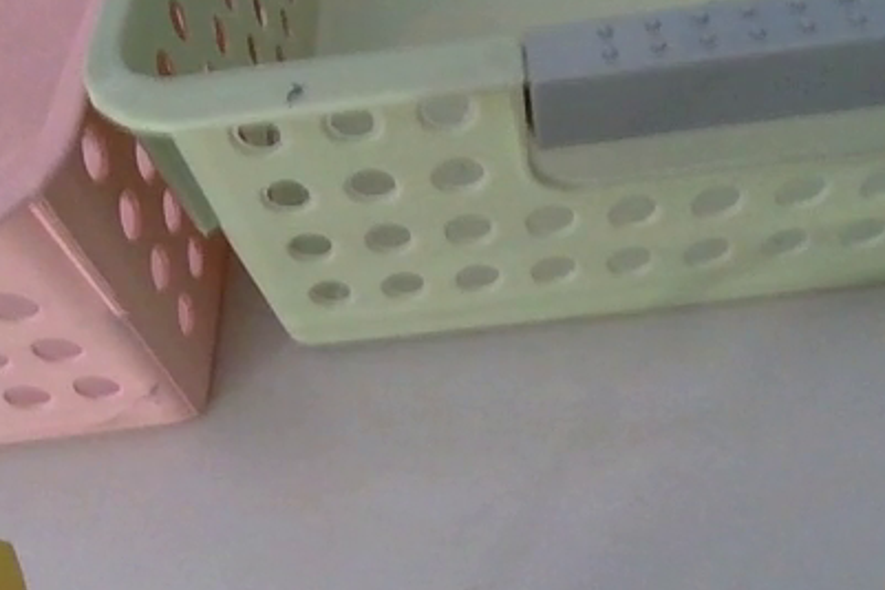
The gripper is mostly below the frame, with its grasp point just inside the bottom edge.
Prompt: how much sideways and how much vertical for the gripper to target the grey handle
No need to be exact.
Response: Right: 48 millimetres, then up: 49 millimetres.

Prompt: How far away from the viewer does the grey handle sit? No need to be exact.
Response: 112 millimetres.

